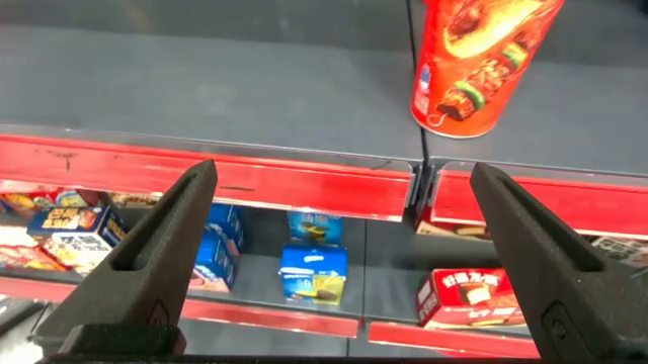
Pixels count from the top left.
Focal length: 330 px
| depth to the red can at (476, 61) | 20 centimetres. |
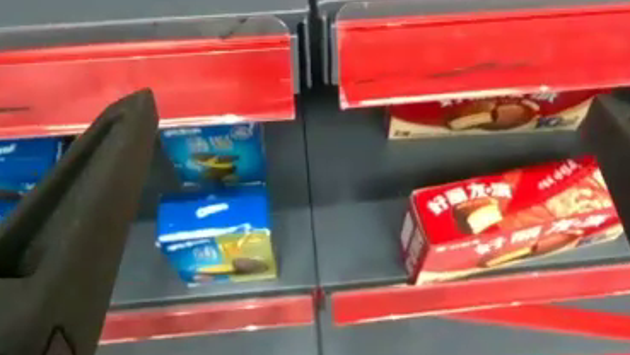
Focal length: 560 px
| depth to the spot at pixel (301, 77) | 24 centimetres. |
